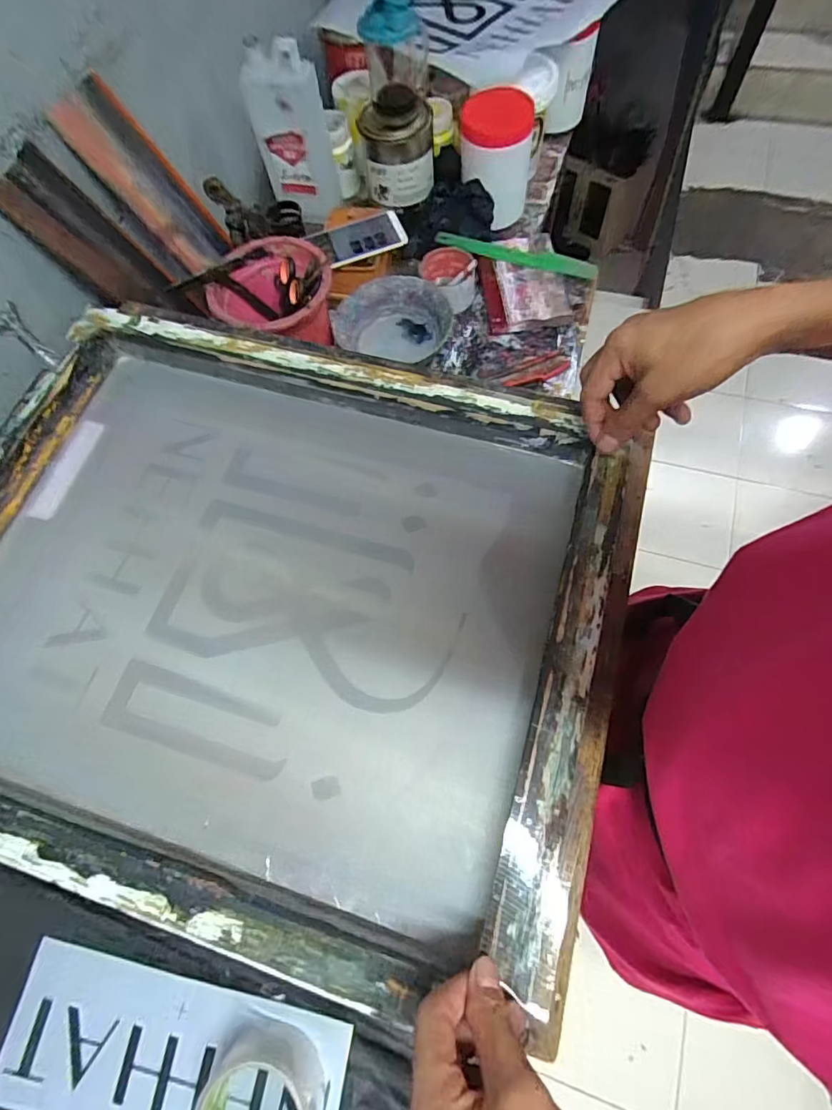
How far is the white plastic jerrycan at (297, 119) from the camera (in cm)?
72.6
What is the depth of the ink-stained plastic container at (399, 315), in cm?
68.0
